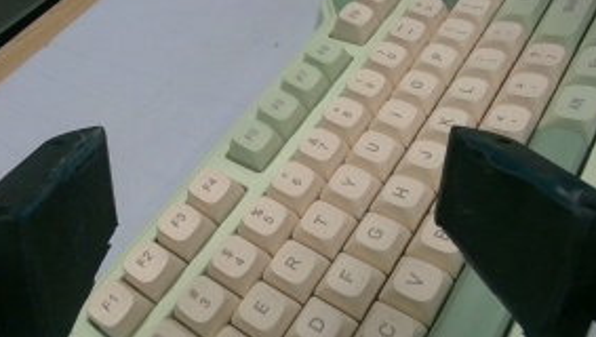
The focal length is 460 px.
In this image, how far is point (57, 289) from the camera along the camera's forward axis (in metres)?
0.07

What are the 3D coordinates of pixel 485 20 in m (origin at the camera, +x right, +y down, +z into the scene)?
(0.085, -0.068, 0.220)

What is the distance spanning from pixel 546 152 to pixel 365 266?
7.7cm

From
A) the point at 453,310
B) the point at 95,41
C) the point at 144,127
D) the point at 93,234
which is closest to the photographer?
the point at 93,234

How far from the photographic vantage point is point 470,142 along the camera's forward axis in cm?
9.9

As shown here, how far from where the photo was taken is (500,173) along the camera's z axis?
3.52 inches

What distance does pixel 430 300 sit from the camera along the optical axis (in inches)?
5.61

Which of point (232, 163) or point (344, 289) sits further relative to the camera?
point (232, 163)

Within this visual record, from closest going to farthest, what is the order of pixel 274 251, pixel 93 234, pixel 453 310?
pixel 93 234 → pixel 453 310 → pixel 274 251

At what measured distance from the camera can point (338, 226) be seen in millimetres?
164

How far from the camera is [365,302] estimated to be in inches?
5.82

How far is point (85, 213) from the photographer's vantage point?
8.7 cm

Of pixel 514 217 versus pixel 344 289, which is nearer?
pixel 514 217

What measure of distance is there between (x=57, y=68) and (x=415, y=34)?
0.869 feet

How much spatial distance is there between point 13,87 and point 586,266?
0.38 m

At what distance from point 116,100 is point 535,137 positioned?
239 mm

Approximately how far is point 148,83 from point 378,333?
0.23m

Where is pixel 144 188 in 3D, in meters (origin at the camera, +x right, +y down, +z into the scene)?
(-0.082, 0.011, 0.237)

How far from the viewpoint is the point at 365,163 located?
0.590 feet

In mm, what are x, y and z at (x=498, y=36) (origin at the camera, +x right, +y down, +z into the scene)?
(85, -57, 208)

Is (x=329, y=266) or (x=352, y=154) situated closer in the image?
(x=329, y=266)

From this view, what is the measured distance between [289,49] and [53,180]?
225mm

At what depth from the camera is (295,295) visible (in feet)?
0.50
